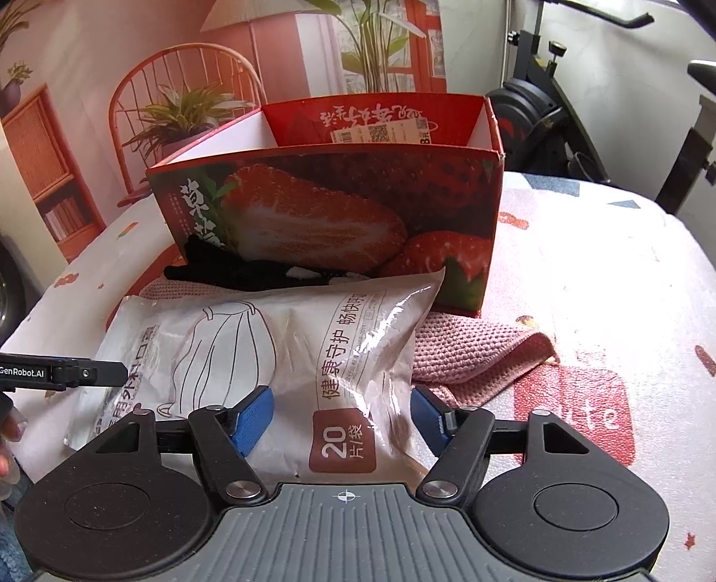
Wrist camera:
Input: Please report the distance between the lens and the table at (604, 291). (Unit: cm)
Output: 24.0 centimetres.
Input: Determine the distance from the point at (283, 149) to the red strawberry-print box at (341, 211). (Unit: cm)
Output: 5.9 centimetres.
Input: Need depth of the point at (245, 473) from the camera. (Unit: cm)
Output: 6.2 centimetres.
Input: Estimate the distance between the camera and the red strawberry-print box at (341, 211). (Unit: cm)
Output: 22.5 centimetres.
